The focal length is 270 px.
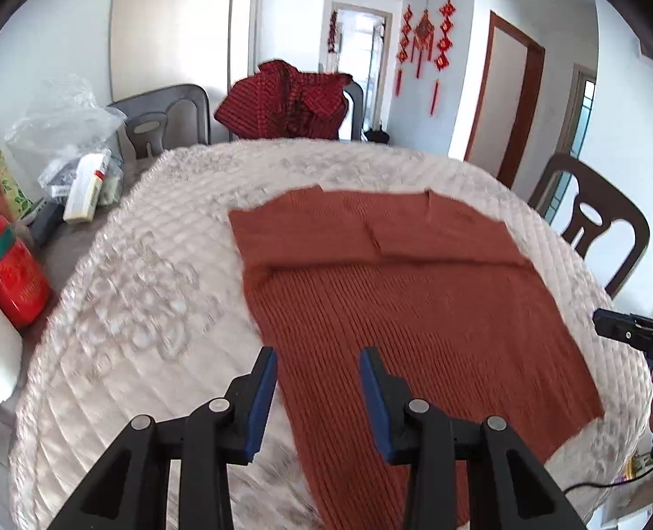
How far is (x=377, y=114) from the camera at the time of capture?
3262 millimetres

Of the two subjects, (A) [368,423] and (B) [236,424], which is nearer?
(B) [236,424]

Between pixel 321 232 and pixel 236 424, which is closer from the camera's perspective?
pixel 236 424

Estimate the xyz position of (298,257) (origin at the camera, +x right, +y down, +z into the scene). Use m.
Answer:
(-0.026, -0.007, 0.247)

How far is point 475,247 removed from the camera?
0.300 metres

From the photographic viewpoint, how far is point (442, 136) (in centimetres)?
221.4

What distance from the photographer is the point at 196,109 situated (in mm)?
624

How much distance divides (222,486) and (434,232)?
1.068 ft

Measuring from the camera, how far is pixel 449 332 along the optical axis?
0.638ft

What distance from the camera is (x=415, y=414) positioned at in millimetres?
69

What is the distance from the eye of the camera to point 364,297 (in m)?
0.218

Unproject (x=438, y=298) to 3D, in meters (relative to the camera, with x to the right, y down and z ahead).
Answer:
(0.101, 0.029, 0.226)

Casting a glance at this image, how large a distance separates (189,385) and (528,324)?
302 millimetres

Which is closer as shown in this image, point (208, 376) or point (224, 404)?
point (224, 404)

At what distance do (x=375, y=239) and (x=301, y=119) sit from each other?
65.8 centimetres

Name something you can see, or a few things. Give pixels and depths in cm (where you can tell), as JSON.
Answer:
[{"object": "cream quilted cloth", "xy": [137, 297], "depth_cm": 20.2}, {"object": "clear crinkled plastic bag", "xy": [65, 126]}]

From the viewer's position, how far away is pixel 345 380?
0.161 metres

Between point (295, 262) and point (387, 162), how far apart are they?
39.1cm
